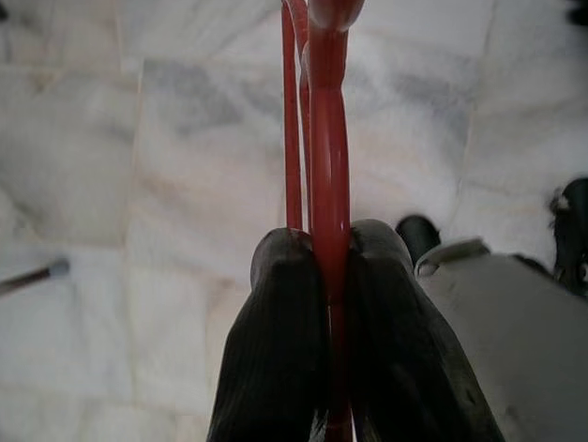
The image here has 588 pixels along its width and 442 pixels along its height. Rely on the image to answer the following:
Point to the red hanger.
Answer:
(324,136)

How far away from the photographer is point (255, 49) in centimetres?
61.7

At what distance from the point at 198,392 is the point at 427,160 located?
564mm

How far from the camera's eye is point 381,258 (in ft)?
0.240

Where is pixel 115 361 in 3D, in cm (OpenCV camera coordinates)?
(-32.9, 26.0, 70.7)

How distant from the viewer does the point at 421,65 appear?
57.9 cm

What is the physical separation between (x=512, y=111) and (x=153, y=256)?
62.7 centimetres

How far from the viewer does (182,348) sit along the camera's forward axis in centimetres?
68.3

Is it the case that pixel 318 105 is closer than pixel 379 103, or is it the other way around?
pixel 318 105

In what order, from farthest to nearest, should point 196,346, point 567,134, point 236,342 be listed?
point 196,346 → point 567,134 → point 236,342

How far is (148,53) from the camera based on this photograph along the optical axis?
25.35 inches

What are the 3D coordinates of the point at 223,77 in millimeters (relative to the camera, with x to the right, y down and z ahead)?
(-116, -236, 629)

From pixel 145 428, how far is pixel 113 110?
58.4 cm

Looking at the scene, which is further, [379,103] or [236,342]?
[379,103]

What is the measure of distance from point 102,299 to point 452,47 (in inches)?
28.46

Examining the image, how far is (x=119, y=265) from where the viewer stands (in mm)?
682

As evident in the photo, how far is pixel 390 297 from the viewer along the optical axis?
65 millimetres

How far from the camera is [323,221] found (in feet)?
0.258
